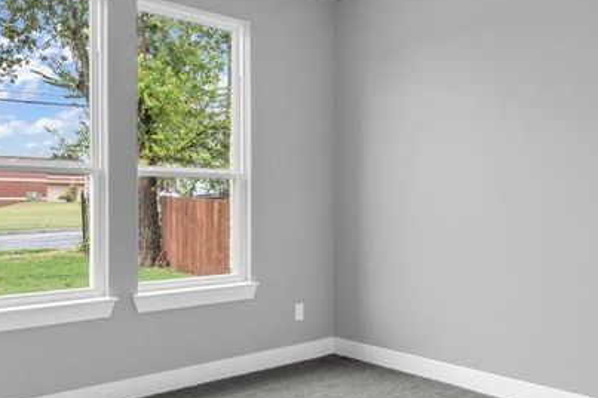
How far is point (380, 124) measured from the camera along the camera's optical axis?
4.61 meters

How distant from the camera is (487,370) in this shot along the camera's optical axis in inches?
157

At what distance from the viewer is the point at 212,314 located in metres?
4.13

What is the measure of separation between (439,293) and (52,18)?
285cm

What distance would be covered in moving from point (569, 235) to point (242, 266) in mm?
2007

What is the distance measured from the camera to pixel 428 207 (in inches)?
170

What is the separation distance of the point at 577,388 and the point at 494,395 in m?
0.48

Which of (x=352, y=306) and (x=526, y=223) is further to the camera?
(x=352, y=306)

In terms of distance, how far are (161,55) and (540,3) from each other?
2.22m

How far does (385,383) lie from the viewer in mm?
4116

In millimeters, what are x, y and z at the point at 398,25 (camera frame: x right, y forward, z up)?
(662, 4495, 1177)

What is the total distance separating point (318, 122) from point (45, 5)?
2.11 m

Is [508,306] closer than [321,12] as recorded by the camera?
Yes

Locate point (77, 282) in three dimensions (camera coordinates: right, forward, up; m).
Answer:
(-1.24, 3.54, -0.47)

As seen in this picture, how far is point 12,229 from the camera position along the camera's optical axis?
326 cm

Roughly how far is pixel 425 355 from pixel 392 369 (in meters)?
0.28

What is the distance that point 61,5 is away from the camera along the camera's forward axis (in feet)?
11.4

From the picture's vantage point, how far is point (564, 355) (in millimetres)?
3659

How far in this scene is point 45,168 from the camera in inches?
132

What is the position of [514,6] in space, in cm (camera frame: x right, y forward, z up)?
(123, 388, 112)

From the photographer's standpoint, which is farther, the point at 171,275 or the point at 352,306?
the point at 352,306
